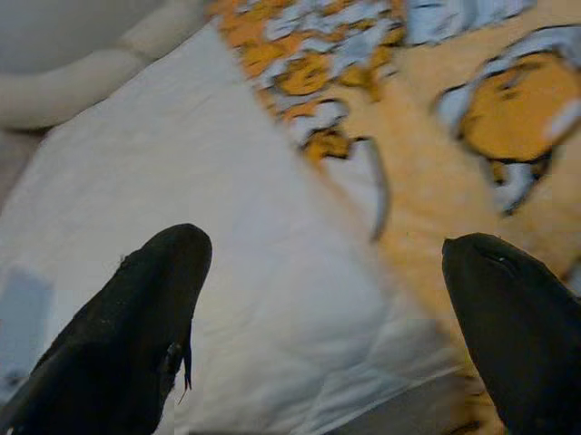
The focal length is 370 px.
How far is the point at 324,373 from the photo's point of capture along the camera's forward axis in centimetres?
36.0

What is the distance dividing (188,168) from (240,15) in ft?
1.974

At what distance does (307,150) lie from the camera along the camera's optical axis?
1.504 feet

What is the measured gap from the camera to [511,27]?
445mm

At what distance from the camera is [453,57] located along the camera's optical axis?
0.455 metres

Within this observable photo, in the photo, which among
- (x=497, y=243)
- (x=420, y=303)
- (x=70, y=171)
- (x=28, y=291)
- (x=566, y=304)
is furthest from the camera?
(x=70, y=171)

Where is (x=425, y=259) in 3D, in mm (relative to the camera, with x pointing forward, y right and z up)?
(328, 118, -37)

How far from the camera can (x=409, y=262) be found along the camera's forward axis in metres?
0.337

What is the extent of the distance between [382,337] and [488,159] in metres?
0.199

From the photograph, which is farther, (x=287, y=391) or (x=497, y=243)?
(x=287, y=391)

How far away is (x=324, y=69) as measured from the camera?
23.40 inches

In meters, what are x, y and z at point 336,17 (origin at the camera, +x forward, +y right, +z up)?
(0.703, 0.084, 0.382)

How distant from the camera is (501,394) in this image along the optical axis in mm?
74

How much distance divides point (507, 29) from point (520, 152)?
20.1 centimetres

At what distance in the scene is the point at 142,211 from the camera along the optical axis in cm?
59.8

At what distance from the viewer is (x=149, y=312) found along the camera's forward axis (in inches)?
2.60

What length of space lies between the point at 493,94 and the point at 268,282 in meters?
0.313

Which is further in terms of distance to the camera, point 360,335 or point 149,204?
point 149,204

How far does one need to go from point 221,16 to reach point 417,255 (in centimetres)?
103.0

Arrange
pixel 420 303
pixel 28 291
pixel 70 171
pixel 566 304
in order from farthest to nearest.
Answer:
pixel 70 171
pixel 28 291
pixel 420 303
pixel 566 304

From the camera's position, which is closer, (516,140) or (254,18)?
(516,140)

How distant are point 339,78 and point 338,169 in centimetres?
16.0

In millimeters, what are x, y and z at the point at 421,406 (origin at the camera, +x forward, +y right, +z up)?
(420, 147, -215)
